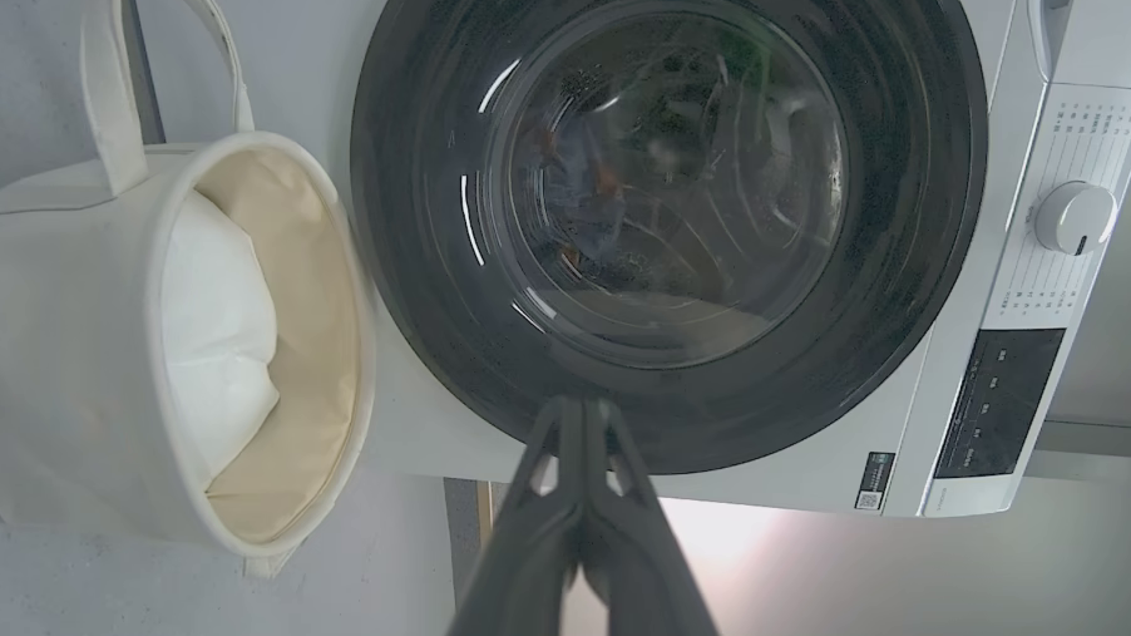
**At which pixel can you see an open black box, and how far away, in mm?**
I can't find the open black box in this picture.

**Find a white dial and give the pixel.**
(x=1073, y=216)

